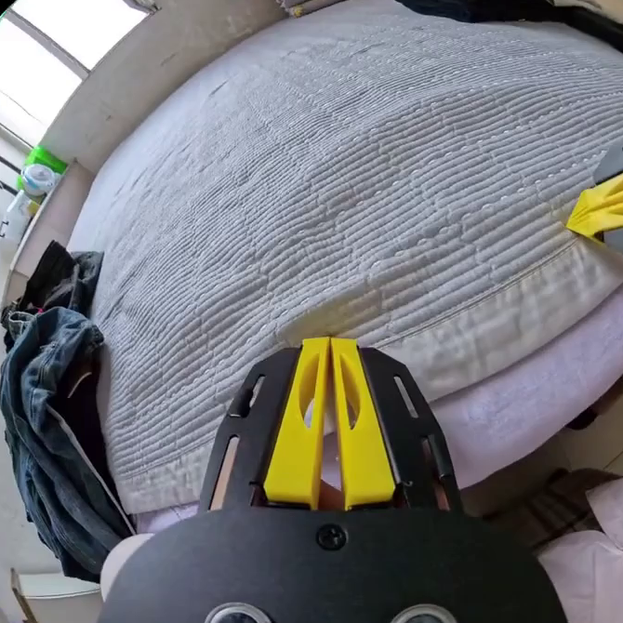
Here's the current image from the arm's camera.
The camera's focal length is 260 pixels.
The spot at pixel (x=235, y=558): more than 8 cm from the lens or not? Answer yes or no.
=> no
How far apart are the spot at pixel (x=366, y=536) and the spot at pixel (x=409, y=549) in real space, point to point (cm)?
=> 1.0
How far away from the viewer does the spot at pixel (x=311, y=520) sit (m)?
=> 0.046
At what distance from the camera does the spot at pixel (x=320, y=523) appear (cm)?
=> 4.5
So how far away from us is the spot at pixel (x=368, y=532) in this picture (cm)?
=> 4.2
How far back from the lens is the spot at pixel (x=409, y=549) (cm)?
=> 3.7
